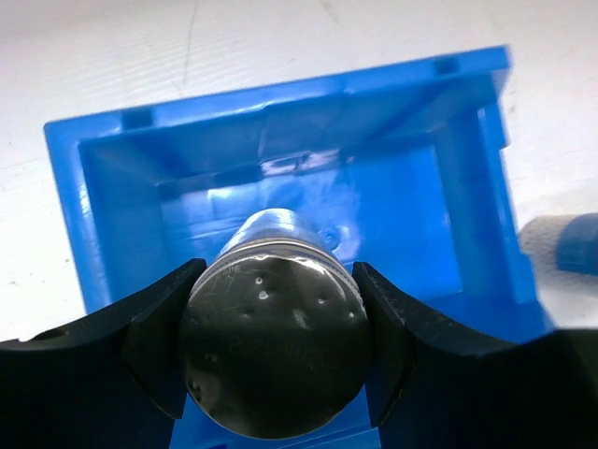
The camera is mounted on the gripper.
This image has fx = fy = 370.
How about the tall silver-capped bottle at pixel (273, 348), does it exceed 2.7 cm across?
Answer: yes
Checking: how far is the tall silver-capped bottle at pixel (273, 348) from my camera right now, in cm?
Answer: That's 10.1 cm.
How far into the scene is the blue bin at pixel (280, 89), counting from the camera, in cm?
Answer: 15.6 cm.
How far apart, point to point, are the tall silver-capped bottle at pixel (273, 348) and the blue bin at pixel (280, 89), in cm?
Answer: roughly 10.7 cm
